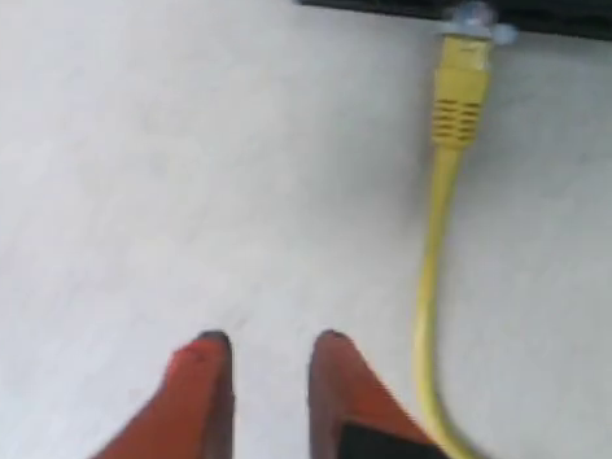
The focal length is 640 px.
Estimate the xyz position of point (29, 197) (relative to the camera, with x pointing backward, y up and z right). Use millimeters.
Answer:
(-165, 8, -73)

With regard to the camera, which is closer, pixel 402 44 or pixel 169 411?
pixel 169 411

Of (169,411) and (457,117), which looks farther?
(457,117)

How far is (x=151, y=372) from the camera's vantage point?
0.17 m

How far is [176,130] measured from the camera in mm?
163

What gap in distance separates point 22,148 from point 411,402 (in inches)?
4.81

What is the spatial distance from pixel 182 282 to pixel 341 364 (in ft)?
0.25

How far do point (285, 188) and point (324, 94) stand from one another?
1.03 inches

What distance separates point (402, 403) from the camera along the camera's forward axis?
173 millimetres

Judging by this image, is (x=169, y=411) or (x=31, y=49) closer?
(x=169, y=411)

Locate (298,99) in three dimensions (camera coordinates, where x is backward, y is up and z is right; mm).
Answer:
(-162, 33, -2)

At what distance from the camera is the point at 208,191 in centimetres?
16.5

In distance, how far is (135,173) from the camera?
16.4cm

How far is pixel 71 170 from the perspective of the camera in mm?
164

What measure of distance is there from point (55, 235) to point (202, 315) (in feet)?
0.15

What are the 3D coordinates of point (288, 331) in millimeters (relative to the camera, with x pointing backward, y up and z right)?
(-170, -27, -5)

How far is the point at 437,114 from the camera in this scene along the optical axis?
155 mm

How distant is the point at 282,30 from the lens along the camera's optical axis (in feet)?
0.52

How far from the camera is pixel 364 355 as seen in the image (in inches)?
6.72

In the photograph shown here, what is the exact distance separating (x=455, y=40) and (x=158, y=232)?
8.7cm

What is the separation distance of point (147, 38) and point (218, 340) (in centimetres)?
8.8
